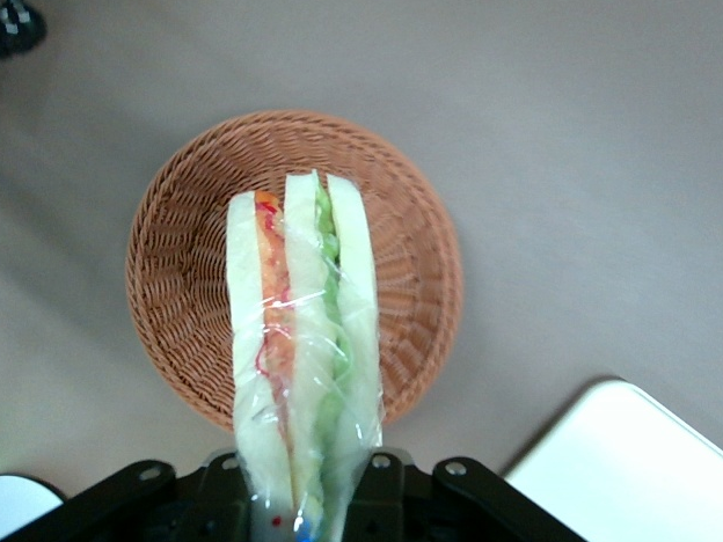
What's the 3D distance the spot at <540, 36> to the spot at <344, 378>? (in millimetres)
approximately 376 millimeters

In this picture, how far from the camera is the spot at <291, 145>? (in millimetres)
approximately 384 millimeters

How far is the spot at <344, 378> from where the picture was taken? (in millimetres)
approximately 117 millimeters

Kindly provide the distance between the spot at <387, 102> and the spot at <56, 331>. (in millimetres)
approximately 415 millimeters

